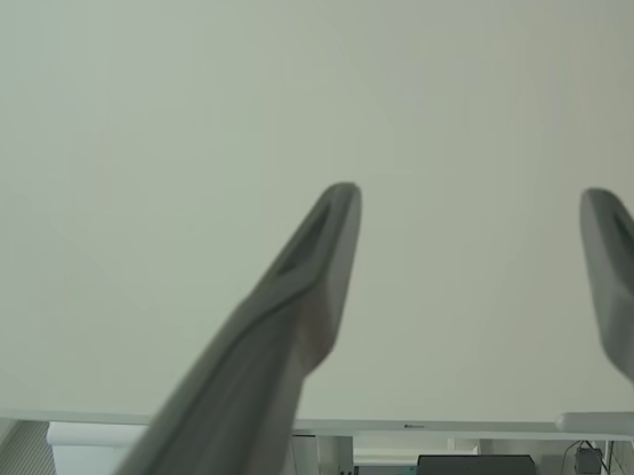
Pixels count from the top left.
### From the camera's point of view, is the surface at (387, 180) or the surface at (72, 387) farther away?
The surface at (72, 387).

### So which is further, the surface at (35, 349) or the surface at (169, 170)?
The surface at (35, 349).

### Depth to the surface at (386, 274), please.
83.8 centimetres.

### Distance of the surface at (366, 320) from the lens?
88.8 centimetres.

